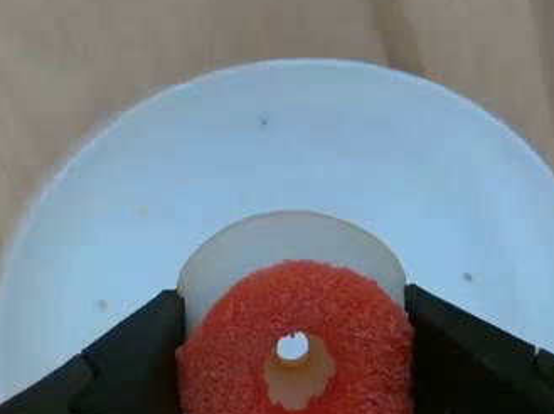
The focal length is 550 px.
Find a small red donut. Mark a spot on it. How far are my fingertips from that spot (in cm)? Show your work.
Where the fingertips would meet: at (283, 299), depth ≈ 11.0 cm
Small red donut: at (292, 372), depth ≈ 8.8 cm
Ahead = object depth - fingertip depth = 8.8 - 11.0 = -2.2 cm
Right of the fingertips ≈ -0.1 cm
Down from the fingertips ≈ 0.8 cm
Distance = √(ahead² + right² + down²) = √((-2.2)² + (-0.1)² + 0.8²) = 2.3 cm
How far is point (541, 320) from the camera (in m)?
0.177
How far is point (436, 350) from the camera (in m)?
0.084
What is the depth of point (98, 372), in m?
0.070
